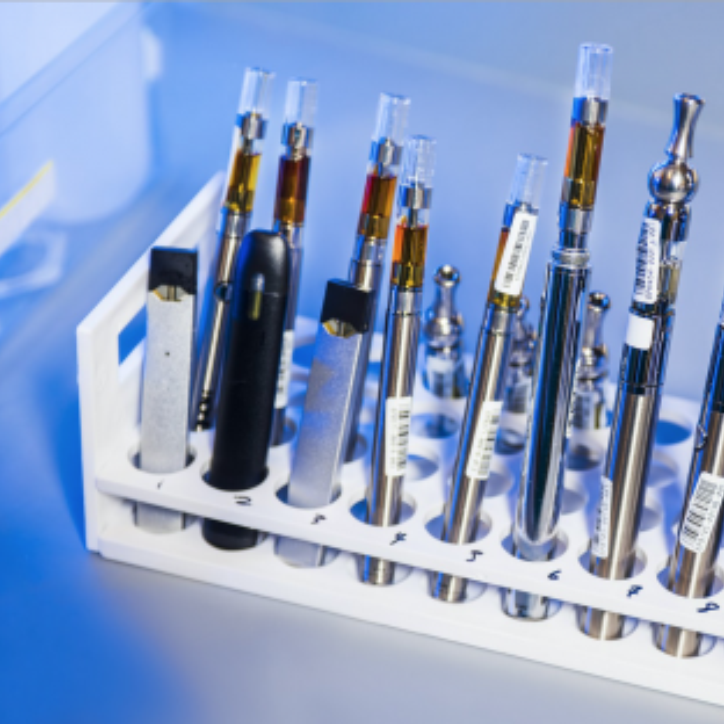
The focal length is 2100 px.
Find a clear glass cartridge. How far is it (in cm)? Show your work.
Position in the image: (585, 142)
Opposite edges: (572, 244), (597, 45)
Size in the image = √((597 - 572)² + (244 - 45)²) = 201 px
Actual size ≈ 5.1 cm
Depth = focal length · actual size / size in the image = 2100 · 5.1 / 201 = 53.3 cm
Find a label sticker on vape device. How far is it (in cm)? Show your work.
Position in the image: (516, 254)
Opposite edges: (507, 293), (525, 212)
Size in the image = √((525 - 507)² + (293 - 212)²) = 83 px
Actual size ≈ 2.2 cm
Depth = focal length · actual size / size in the image = 2100 · 2.2 / 83 = 55.7 cm
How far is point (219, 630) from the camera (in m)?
0.574
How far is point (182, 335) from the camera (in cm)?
58.7
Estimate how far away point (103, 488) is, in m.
0.589
